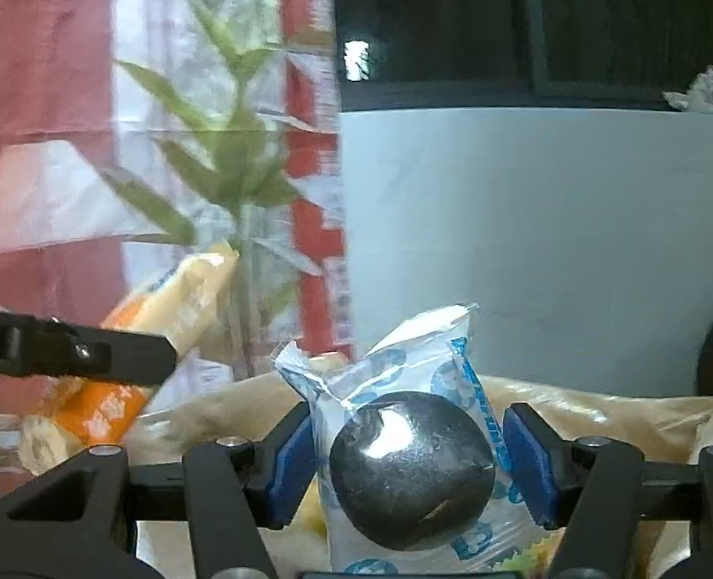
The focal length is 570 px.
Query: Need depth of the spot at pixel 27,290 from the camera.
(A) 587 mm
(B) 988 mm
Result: (A) 587 mm
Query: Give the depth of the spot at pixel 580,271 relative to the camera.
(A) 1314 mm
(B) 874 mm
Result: (A) 1314 mm
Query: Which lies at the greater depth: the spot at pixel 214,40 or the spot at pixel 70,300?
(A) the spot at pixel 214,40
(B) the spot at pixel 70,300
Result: (A) the spot at pixel 214,40
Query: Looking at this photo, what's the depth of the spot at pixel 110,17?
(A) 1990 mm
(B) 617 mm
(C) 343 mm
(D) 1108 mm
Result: (B) 617 mm
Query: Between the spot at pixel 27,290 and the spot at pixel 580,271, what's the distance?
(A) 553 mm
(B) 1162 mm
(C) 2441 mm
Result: (B) 1162 mm
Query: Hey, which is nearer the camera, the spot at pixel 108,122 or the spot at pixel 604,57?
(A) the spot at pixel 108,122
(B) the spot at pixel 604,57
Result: (A) the spot at pixel 108,122
